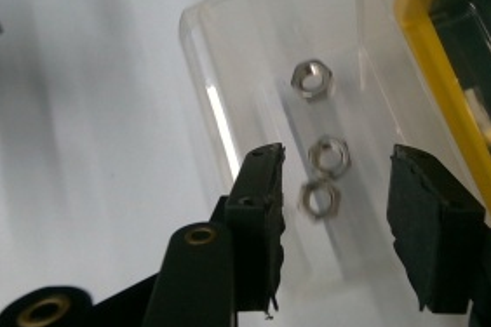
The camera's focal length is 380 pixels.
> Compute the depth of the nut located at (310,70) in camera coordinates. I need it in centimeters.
Approximately 20.5 centimeters.
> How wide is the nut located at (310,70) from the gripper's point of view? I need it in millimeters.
I'd estimate 21 millimeters.
